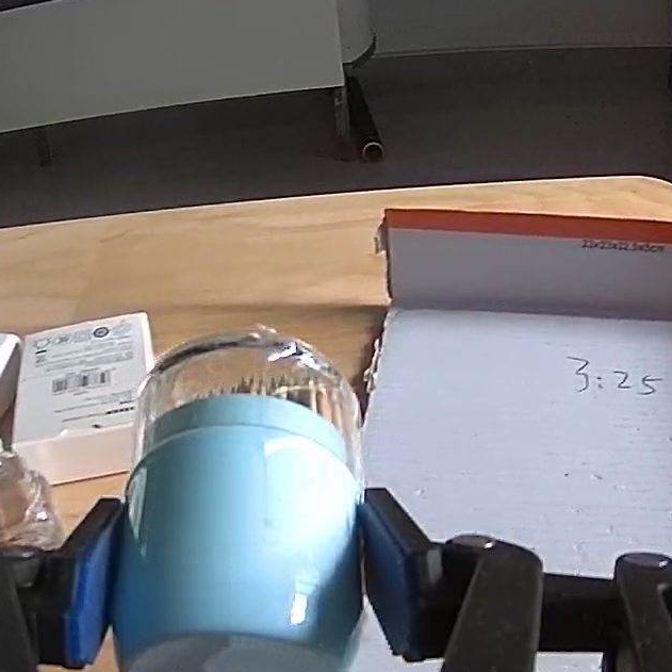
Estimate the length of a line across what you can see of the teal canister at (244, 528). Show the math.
Real size ~ 3.6 cm
Edge pixels: (124, 528), (356, 528)
Size in the image = 356 - 124 = 232 px
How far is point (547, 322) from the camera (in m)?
0.342
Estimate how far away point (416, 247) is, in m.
0.354
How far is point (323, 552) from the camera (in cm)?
11.5
